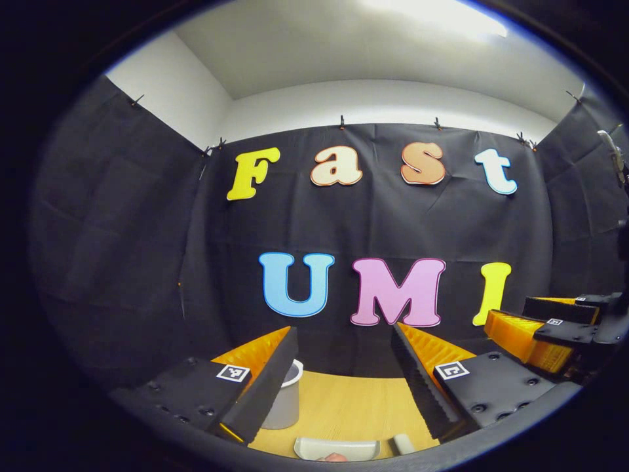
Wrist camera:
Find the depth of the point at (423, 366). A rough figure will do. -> 7 cm
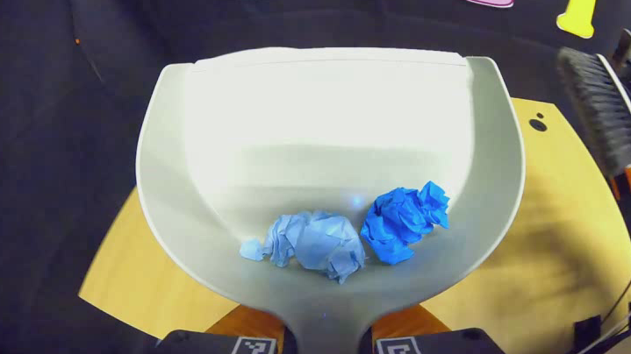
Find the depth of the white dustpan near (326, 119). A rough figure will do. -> 15 cm
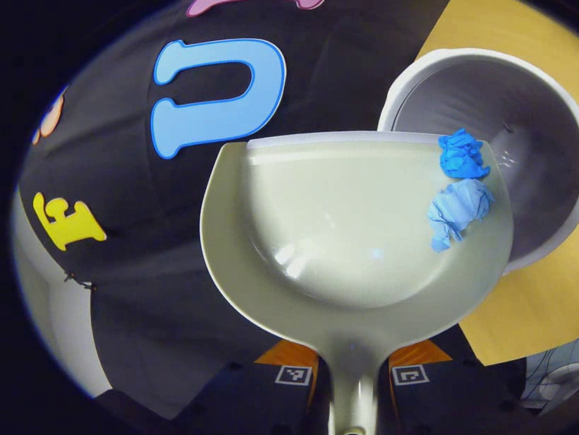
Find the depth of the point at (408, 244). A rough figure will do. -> 13 cm
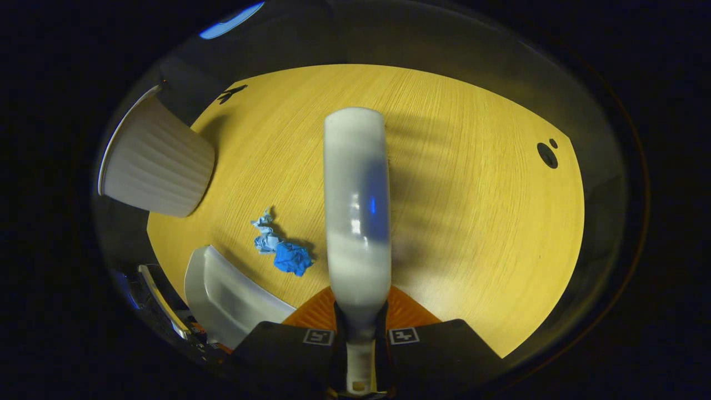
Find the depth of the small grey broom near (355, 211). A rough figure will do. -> 9 cm
